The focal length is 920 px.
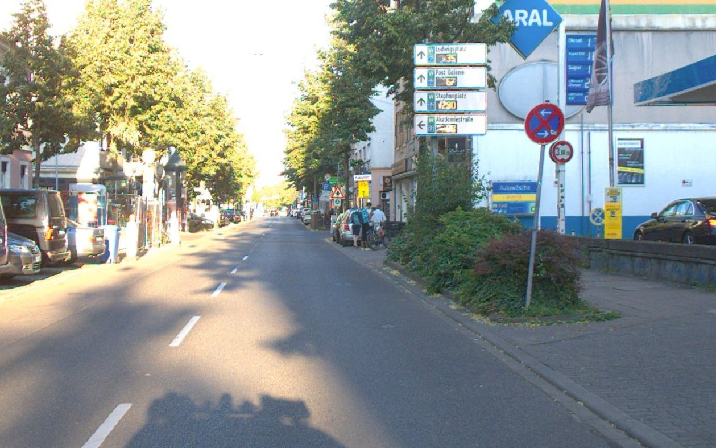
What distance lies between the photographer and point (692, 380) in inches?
325

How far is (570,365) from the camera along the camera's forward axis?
9.07 m

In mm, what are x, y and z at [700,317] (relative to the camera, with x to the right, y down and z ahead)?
(4464, 1156, 12292)

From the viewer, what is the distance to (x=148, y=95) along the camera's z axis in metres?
41.0

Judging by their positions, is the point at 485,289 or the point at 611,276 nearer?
the point at 485,289

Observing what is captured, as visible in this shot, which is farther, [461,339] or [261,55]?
[261,55]

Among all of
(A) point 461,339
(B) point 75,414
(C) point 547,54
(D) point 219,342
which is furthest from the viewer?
(C) point 547,54

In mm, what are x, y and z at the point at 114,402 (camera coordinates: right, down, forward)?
(-1928, 1346, 7182)

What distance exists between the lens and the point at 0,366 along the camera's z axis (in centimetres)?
898

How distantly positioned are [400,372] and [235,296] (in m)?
7.60

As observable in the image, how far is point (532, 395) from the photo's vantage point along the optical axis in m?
7.88

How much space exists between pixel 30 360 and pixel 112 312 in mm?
4501

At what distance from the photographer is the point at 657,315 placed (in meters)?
12.5

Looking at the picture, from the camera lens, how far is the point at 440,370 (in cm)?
895

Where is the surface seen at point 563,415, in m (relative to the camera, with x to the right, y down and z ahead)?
(1.56, 1.38, 7.11)

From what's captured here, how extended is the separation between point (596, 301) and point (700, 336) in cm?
321

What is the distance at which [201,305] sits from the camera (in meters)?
14.5

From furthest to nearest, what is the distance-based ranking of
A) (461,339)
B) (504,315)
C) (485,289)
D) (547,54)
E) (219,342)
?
(547,54) → (485,289) → (504,315) → (461,339) → (219,342)

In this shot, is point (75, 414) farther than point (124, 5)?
No

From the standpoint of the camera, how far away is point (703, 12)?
120 ft

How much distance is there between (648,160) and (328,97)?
19.2 meters

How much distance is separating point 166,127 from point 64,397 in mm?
33781

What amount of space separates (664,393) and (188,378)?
4075mm
